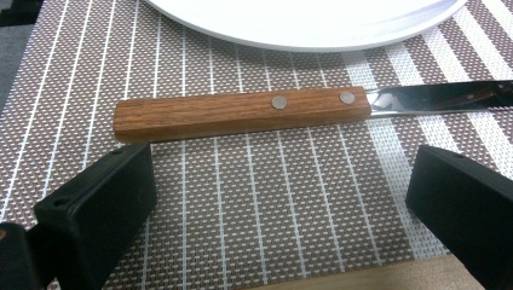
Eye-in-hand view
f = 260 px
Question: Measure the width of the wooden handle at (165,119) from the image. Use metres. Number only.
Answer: 0.014

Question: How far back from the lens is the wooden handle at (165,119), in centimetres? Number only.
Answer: 9.4

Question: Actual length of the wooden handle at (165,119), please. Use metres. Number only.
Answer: 0.095

